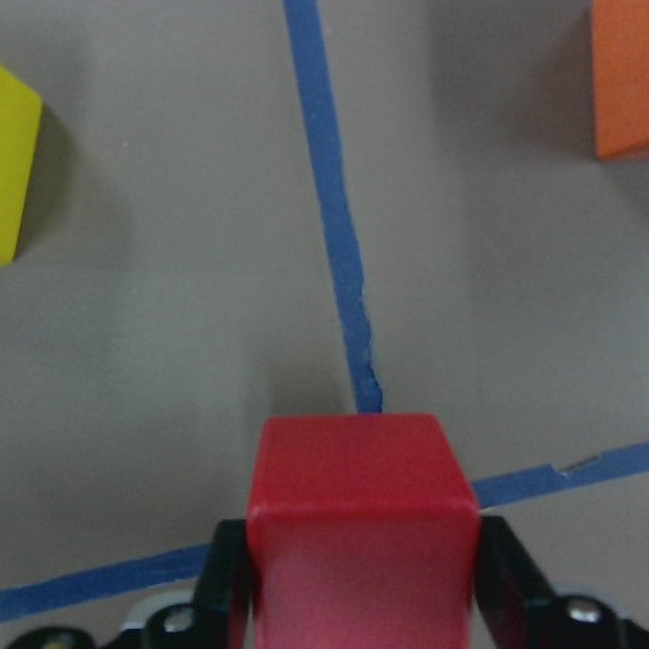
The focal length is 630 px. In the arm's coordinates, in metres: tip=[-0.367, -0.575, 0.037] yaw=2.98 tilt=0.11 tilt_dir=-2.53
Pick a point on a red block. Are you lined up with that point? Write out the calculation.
Red block: at (363, 527)
Spot straight below the gripper: (359, 551)
Gap right in the image ≈ -0.003 m
Gap up in the image ≈ 0.016 m
Image right, in the arm's axes = (cos(yaw), sin(yaw)) = (cos(2.98), sin(2.98)) = (-0.987, 0.161)
Image up, in the arm's axes = (-sin(yaw), cos(yaw)) = (-0.161, -0.987)
Move = gap right × image right + gap up × image up = -0.003 × (-0.987, 0.161) + 0.016 × (-0.161, -0.987) = (0.000, -0.016) m
Target = tip + move = (-0.367, -0.575) + (0.000, -0.016) = (-0.367, -0.591) m
Length of the move = √(0.000² + (-0.016)²) = 0.016 m
Lined up (within 0.02 m)? 0.016 < 0.02, so yes
